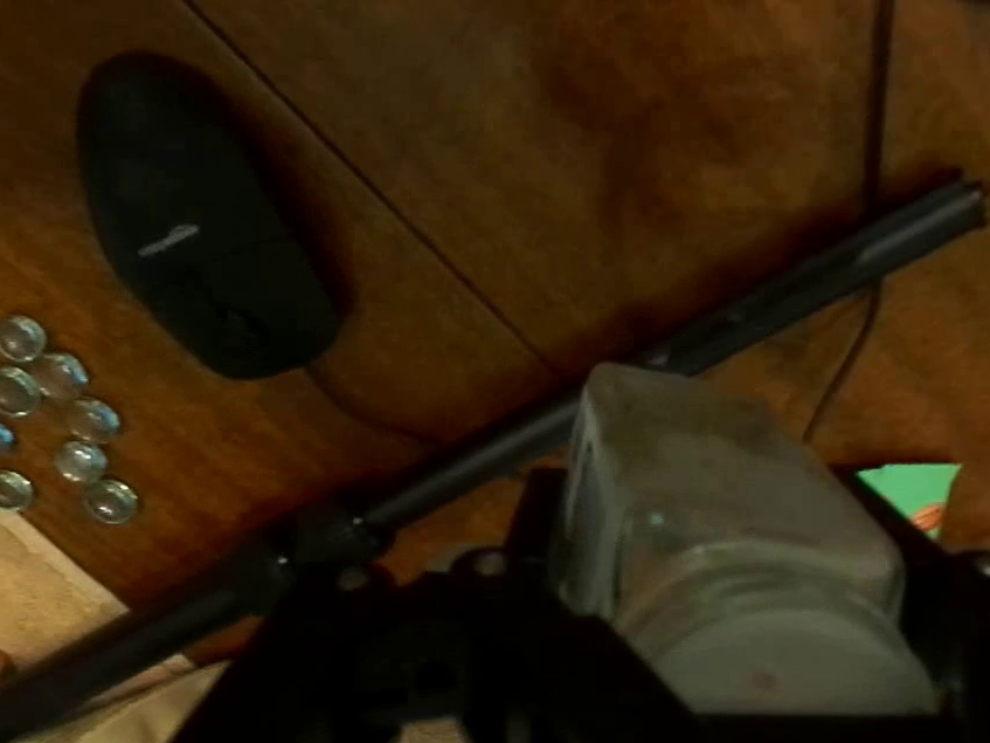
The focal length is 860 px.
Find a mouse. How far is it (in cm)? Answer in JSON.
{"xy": [207, 255], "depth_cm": 26.6}
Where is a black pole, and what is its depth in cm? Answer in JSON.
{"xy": [243, 586], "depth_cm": 33.2}
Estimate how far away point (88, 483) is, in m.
0.355
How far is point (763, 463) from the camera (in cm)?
14.9
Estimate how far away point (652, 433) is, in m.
0.156
